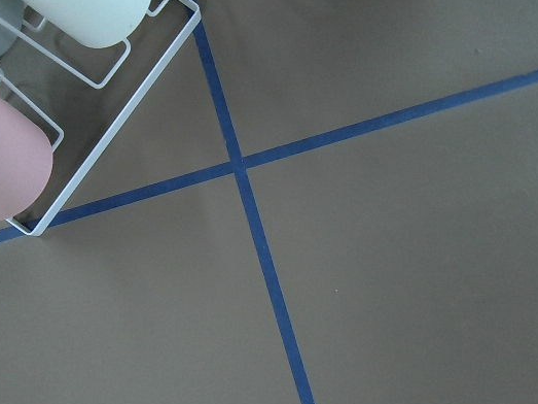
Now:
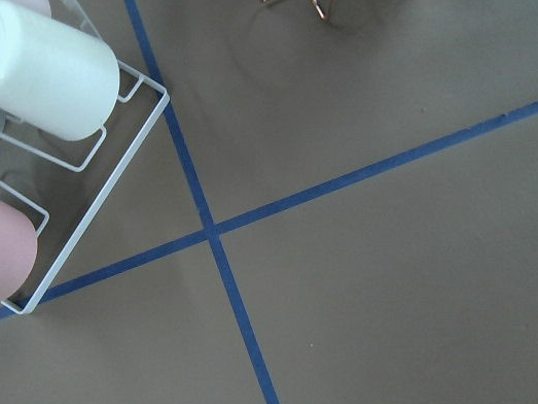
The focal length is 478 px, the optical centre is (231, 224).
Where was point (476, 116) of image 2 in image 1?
[534, 62]
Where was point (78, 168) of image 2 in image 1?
[98, 85]
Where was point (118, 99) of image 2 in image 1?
[147, 12]
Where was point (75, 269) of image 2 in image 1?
[89, 194]
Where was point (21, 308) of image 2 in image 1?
[29, 230]
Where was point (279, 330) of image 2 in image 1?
[302, 273]
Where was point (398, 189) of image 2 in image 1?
[442, 133]
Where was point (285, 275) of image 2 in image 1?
[313, 217]
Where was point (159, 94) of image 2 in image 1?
[190, 11]
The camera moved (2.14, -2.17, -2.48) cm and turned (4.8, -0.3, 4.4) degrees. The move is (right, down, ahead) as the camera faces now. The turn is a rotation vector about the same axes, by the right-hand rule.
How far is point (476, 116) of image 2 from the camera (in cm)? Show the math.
In image 1: (534, 62)
Lens distortion: small
Without the rotation = (534, 62) rotated by (-4.8, 0.3, -4.4) degrees = (518, 83)
Disparity in x = 518 - 476 = 42 px
Pixels from centre = 518 - 231 = 287 px
Depth = (focal length * move right - pixels from centre * move ahead) / disparity = (478 * 2.14 - 287 * (-2.48)) / 42 = (1022.92 - (-711.76)) / 42 = 1734.68 / 42 = 41.3 cm
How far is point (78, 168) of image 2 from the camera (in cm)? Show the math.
In image 1: (98, 85)
Lens distortion: small
Without the rotation = (98, 85) rotated by (-4.8, 0.3, -4.4) degrees = (95, 138)
Disparity in y = 138 - 168 = -30 px
Pixels from centre = 138 - 224 = -86 px
Depth = (focal length * move down - pixels from centre * move ahead) / disparity = (478 * (-2.17) - (-86) * (-2.48)) / (-30) = (-1037.26 - 213.28) / (-30) = -1250.54 / (-30) = 41.7 cm
